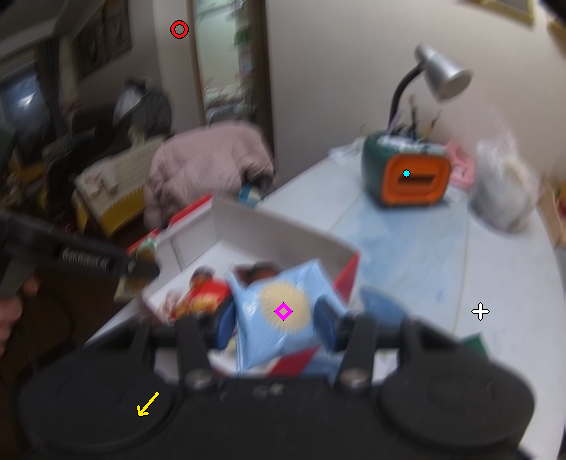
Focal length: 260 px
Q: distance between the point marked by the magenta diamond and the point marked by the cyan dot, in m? Around 0.498 m
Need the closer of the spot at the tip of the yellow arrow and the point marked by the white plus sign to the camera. The spot at the tip of the yellow arrow
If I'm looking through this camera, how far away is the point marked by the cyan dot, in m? Around 0.508 m
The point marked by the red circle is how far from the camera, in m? Around 1.388 m
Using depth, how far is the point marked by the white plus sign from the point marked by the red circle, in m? Around 2.273 m
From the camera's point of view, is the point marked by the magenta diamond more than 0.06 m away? Yes
